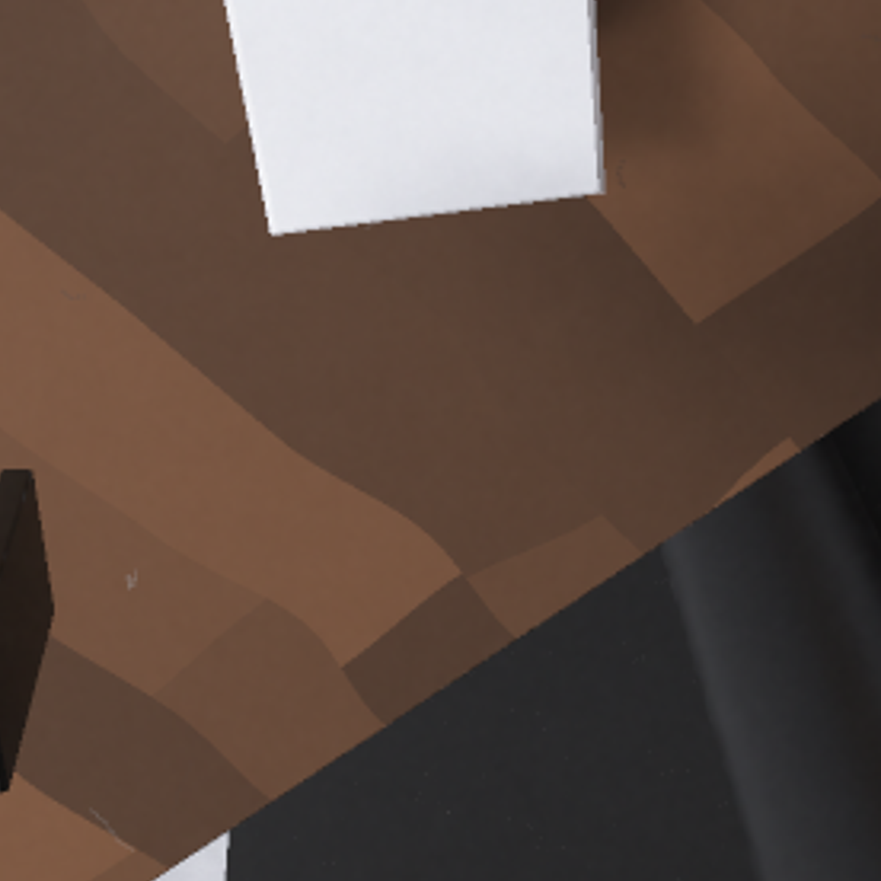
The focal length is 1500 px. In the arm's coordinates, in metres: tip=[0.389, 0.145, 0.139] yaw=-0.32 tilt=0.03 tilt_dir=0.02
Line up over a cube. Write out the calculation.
Cube: at (410, 1)
Where the gripper would land: (437, 113)
Gap right in the image ~ -0.003 m
Gap up in the image ~ 0.015 m
Image right, in the arm's axes = (cos(yaw), sin(yaw)) = (cos(-0.32), sin(-0.32)) = (0.949, -0.315)
Image up, in the arm's axes = (-sin(yaw), cos(yaw)) = (0.315, 0.949)
Move = gap right * image right + gap up * image up = -0.003 * (0.949, -0.315) + 0.015 * (0.315, 0.949) = (0.002, 0.015) m
New position = tip + move = (0.389, 0.145) + (0.002, 0.015) = (0.391, 0.160) m
Length of the move = sqrt(0.002**2 + 0.015**2) = 0.015 m
Already lined up (within 0.02 m)? 0.015 < 0.02, so yes
